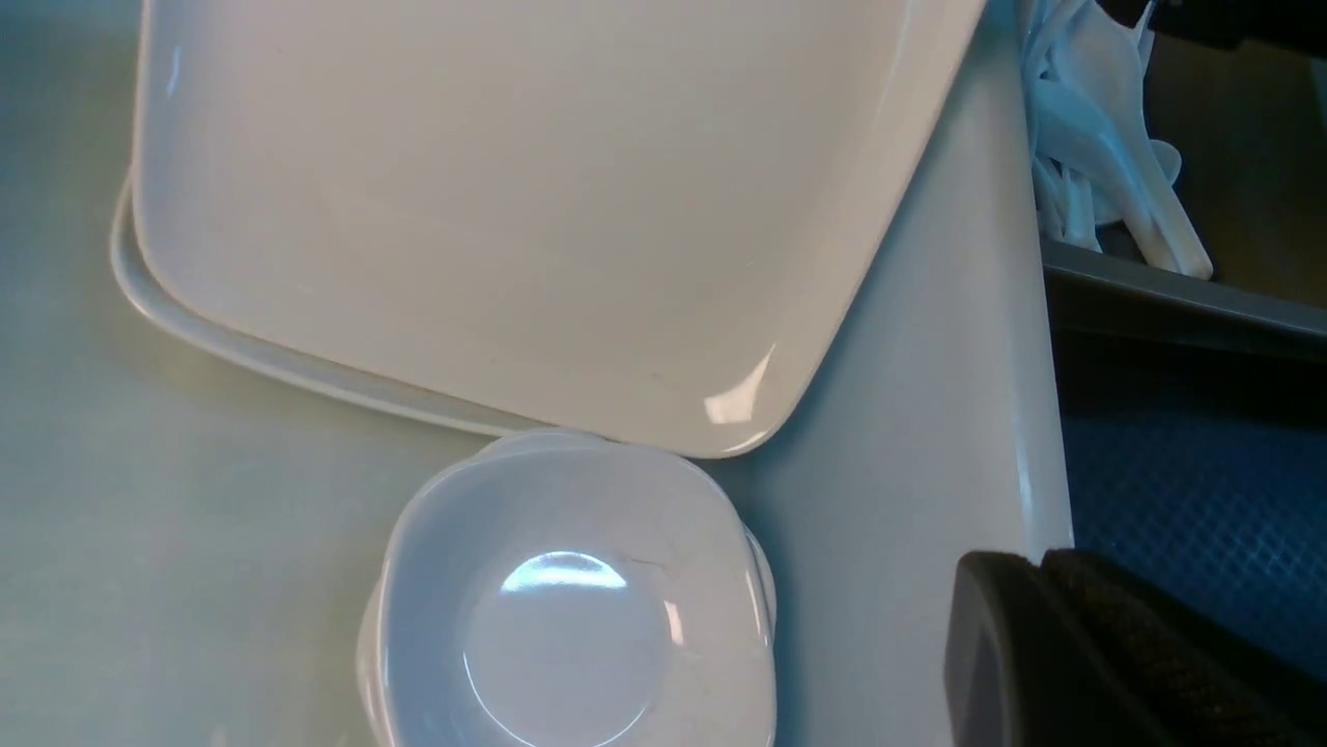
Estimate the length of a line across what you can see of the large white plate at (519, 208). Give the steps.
Actual size: about 27.8 cm
Edge pixels: (113, 229), (886, 229)
Apparent size = 886 - 113 = 773 px
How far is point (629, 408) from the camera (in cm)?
37.3
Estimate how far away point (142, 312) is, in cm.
32.7
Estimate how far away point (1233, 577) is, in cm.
45.4
